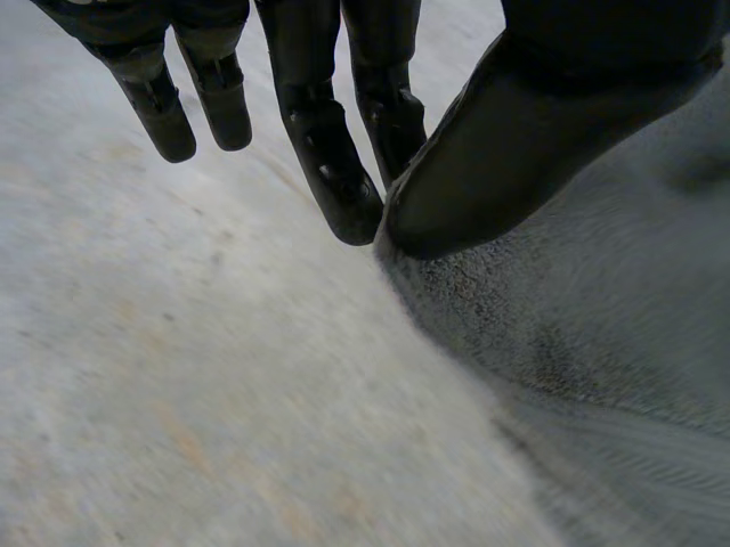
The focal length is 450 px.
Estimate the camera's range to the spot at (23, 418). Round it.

53 centimetres

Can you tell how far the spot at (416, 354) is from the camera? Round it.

59 centimetres

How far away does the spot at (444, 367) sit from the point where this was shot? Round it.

58 centimetres

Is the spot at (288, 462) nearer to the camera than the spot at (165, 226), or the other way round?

the spot at (288, 462)

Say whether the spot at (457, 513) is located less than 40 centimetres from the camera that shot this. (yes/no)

no

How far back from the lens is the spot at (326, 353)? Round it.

58 centimetres

